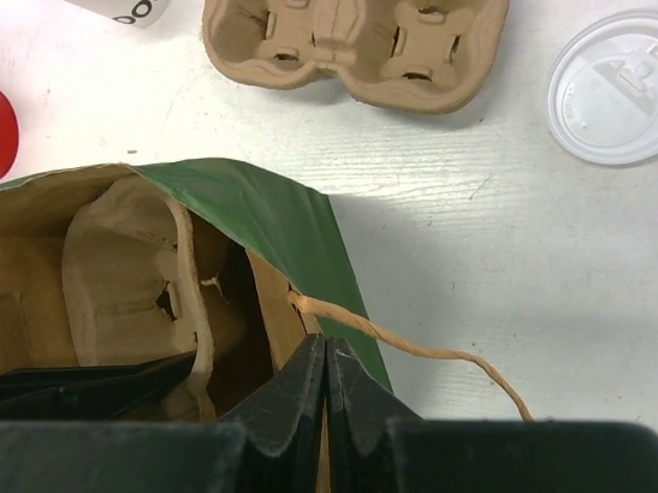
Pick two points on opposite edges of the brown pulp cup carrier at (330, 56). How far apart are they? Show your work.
True size ~ 20.5 cm
Edge pixels: (209, 56), (495, 56)
Apparent size = 495 - 209 = 286 px
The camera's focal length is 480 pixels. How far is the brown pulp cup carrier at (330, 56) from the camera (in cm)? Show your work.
Distance = focal length * true size / apparent size = 480 * 20.5 / 286 = 34.4 cm
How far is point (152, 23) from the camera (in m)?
0.430
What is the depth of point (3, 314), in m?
0.214
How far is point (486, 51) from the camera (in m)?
0.290
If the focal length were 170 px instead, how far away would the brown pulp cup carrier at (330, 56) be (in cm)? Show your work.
Distance = focal length * true size / apparent size = 170 * 20.5 / 286 = 12.2 cm
